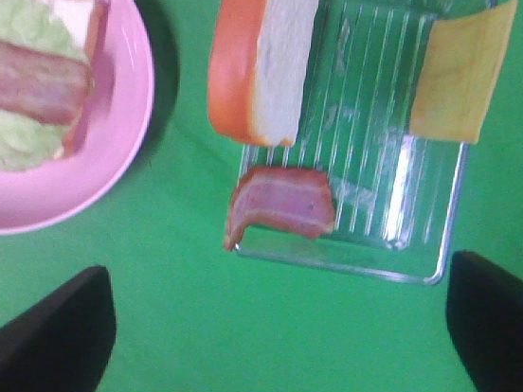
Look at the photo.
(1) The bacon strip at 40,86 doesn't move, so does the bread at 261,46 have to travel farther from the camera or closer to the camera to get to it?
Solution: farther
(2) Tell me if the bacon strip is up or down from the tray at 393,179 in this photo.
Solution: up
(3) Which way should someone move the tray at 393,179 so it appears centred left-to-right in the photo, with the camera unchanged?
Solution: left
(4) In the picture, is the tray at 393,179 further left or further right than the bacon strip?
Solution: right
